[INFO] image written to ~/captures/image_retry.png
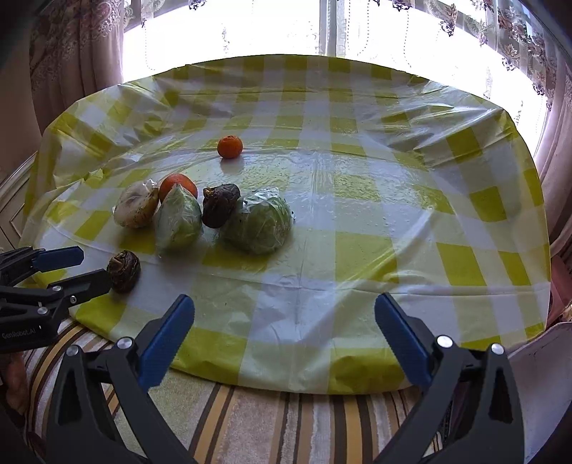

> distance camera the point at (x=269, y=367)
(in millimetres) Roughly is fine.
121
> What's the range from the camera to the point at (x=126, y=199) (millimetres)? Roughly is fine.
198
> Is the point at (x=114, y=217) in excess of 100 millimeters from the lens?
yes
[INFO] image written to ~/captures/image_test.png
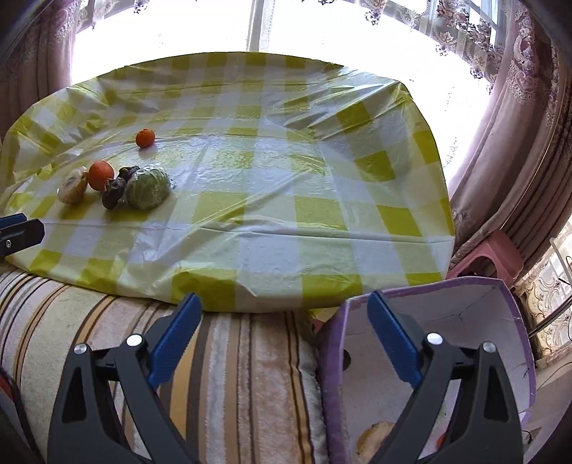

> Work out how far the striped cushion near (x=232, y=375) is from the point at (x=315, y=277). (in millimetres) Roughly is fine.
108
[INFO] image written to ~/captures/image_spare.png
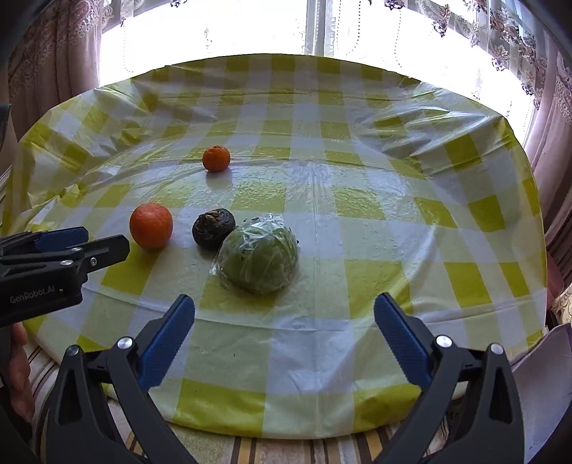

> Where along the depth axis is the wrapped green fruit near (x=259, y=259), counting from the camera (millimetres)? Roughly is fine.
149
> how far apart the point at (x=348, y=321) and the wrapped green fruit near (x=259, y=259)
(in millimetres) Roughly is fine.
78
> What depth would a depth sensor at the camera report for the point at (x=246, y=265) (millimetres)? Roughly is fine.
149
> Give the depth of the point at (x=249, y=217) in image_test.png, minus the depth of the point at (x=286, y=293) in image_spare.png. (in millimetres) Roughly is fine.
68
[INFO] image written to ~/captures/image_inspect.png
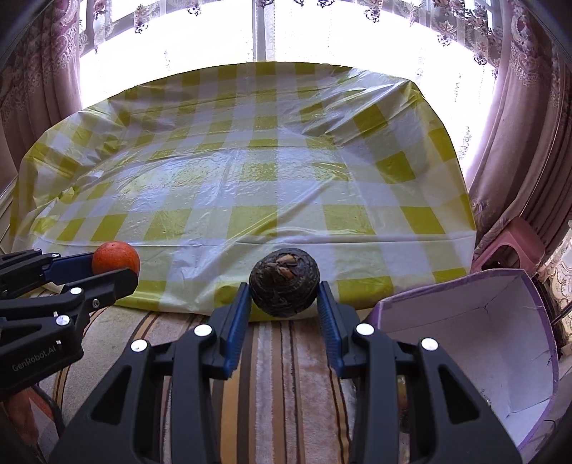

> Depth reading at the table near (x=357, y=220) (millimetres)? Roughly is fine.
255
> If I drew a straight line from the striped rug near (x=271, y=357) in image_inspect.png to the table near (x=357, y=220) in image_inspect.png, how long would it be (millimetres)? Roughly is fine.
180
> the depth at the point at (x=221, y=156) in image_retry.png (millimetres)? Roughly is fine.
308
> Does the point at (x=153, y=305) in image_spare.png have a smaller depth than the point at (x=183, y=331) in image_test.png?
no
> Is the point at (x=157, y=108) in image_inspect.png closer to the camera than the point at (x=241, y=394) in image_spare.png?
no
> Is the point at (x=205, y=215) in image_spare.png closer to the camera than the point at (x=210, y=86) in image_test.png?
yes
